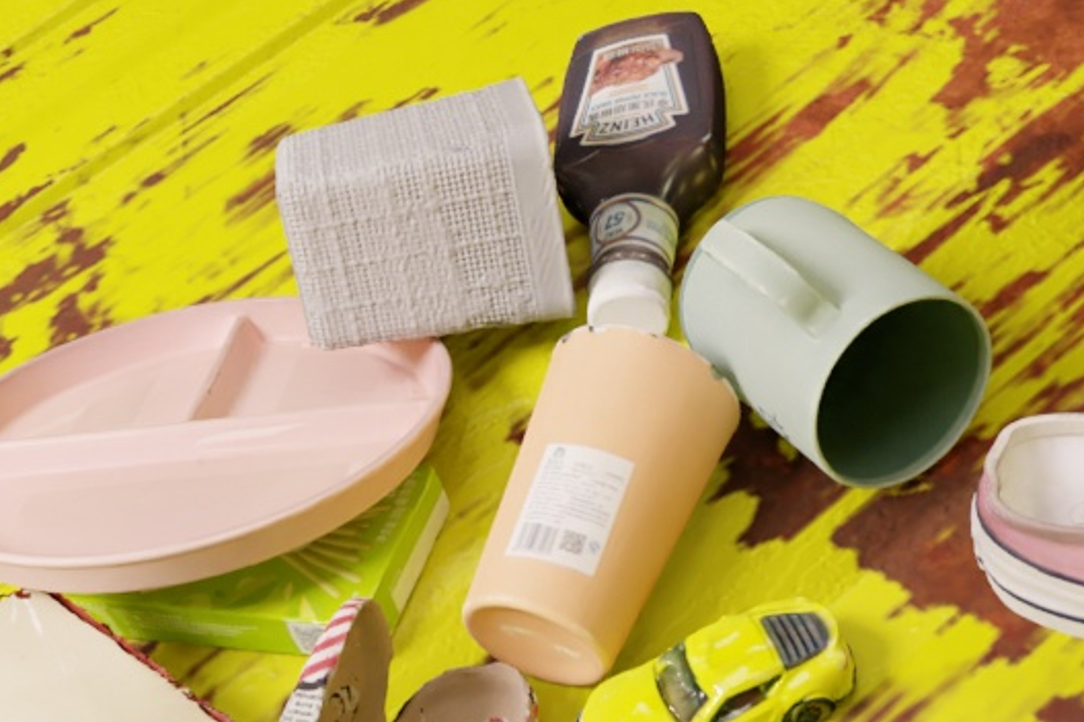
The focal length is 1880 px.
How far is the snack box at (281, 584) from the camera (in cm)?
78.3
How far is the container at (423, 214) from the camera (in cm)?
81.6
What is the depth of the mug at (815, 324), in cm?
72.0
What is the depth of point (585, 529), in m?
0.673
